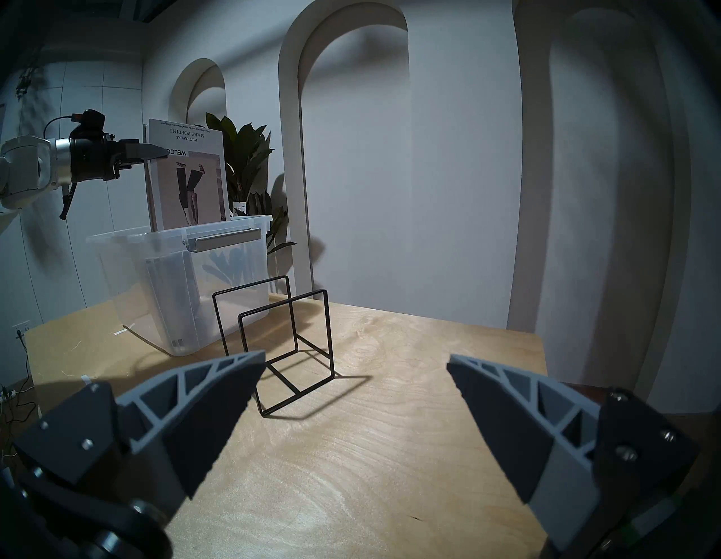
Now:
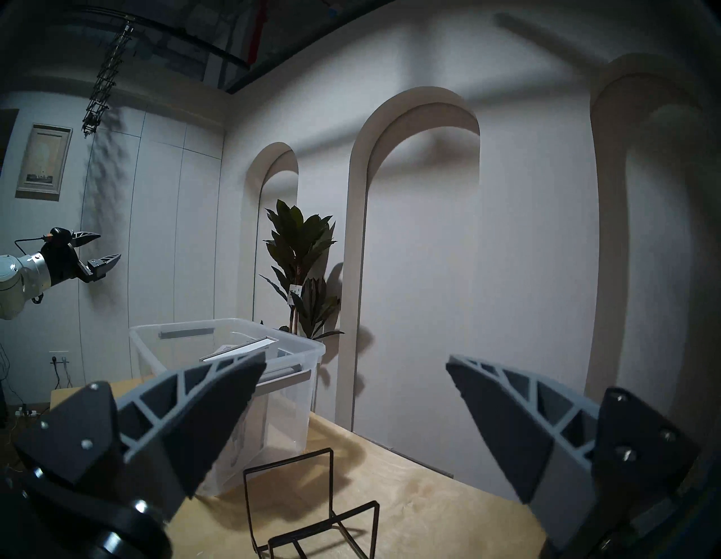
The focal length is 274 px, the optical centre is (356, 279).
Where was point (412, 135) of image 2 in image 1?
[342, 35]
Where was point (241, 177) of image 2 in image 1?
[164, 100]
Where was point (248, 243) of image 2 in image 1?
hidden
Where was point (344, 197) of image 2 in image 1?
[276, 104]
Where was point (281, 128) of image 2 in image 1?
[202, 44]
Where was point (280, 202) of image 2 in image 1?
[209, 115]
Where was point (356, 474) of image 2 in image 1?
[315, 320]
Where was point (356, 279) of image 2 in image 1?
[300, 189]
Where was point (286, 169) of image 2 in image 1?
[211, 86]
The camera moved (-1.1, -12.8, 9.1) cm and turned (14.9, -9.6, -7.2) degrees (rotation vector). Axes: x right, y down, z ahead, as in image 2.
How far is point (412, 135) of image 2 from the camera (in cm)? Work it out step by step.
Same point in image 1: (342, 35)
Lens distortion: too large to triangulate
Depth by eye ≈ 165.4 cm
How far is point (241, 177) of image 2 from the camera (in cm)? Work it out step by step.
Same point in image 1: (164, 100)
Lens distortion: too large to triangulate
Depth by eye ≈ 245.3 cm
